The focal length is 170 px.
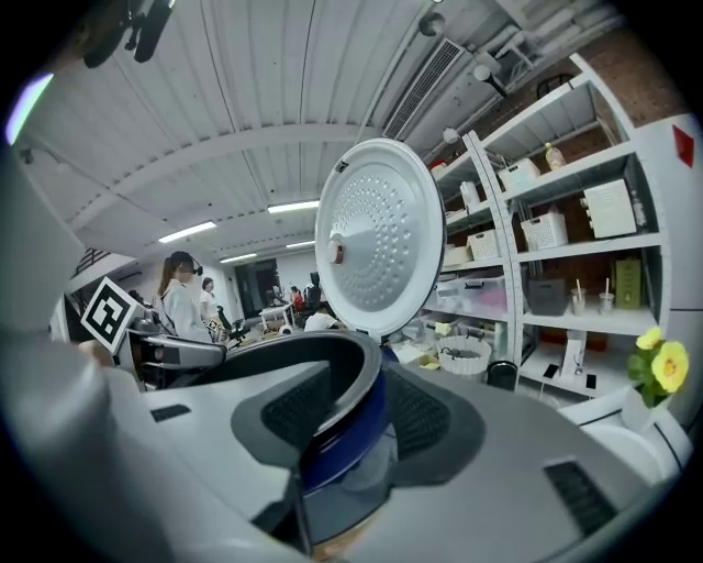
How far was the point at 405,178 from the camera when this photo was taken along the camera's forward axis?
15.1 centimetres

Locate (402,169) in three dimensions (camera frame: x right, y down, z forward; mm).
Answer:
(50, -118, 150)

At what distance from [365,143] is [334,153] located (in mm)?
2445

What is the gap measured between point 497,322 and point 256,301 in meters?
6.267

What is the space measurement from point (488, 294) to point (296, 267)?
218.20 inches

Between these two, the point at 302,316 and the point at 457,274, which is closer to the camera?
the point at 457,274

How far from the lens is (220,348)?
0.530 feet

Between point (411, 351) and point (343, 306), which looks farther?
point (411, 351)

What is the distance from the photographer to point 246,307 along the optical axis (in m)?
5.262

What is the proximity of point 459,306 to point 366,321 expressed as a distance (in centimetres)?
145.2

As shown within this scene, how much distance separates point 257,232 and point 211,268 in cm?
204.5

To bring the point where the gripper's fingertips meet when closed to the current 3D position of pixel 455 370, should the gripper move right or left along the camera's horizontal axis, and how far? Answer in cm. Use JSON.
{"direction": "right", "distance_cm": 71.3}

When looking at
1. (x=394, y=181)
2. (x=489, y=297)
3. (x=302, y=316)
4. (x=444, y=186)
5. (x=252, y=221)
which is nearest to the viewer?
(x=394, y=181)

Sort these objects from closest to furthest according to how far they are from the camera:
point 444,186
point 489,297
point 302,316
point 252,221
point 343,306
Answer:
point 343,306 < point 489,297 < point 444,186 < point 252,221 < point 302,316

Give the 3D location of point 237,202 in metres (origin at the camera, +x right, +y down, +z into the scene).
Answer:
(-2.096, -1.448, 2.456)

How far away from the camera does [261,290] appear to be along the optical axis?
17.596 feet

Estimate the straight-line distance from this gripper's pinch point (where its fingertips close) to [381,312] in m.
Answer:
0.090

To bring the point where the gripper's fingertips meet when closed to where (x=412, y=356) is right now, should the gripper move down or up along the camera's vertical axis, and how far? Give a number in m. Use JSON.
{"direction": "down", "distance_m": 0.717}

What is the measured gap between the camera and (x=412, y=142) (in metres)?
1.554

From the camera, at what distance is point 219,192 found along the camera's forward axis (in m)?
2.005

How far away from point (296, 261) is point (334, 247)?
5.732m

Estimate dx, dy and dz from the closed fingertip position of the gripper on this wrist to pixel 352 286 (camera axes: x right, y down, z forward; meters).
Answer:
(0.003, -0.048, 0.160)

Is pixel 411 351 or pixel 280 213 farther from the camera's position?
pixel 280 213

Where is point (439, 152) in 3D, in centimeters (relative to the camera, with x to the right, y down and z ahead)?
(109.9, -168.2, 166.1)

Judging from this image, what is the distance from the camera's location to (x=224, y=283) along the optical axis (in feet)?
15.756

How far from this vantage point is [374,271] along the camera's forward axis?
221 millimetres

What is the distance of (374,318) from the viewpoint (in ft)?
0.637
